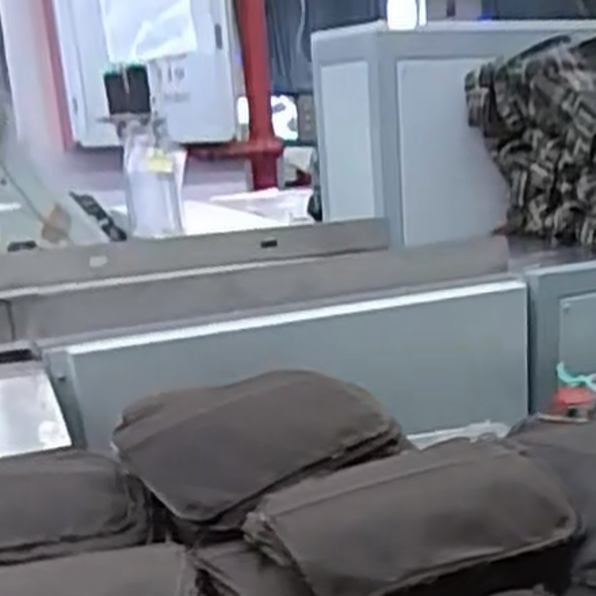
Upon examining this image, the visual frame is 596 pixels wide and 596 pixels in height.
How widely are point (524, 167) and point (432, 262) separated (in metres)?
0.474

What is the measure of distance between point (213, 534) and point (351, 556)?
0.141 meters

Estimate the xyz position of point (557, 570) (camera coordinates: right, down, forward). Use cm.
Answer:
(16.9, 17.7, 59.4)

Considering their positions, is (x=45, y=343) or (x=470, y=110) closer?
(x=45, y=343)

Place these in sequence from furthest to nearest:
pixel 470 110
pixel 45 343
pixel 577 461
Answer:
1. pixel 470 110
2. pixel 45 343
3. pixel 577 461

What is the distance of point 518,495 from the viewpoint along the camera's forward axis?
62.7cm

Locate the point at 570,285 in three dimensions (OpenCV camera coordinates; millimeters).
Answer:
(417, -20, 1449)

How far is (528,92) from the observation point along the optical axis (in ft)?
5.733

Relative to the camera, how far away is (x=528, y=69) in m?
1.788

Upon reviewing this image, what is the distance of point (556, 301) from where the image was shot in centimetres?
142.4

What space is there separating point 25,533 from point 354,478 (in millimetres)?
238

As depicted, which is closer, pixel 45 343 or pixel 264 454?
pixel 264 454

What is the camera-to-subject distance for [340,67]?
1968mm

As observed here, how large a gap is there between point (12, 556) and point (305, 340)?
67.4cm

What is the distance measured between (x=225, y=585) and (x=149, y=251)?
1.246 meters

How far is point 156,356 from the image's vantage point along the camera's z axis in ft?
4.007

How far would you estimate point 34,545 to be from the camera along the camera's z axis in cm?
68.0

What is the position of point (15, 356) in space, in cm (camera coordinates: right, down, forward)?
(-32.9, 7.4, 118.5)

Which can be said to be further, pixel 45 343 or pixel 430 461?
pixel 45 343

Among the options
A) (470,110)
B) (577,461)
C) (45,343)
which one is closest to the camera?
(577,461)

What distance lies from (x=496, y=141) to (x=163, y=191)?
73.1 centimetres

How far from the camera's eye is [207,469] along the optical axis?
0.707 metres

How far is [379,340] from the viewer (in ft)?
4.376
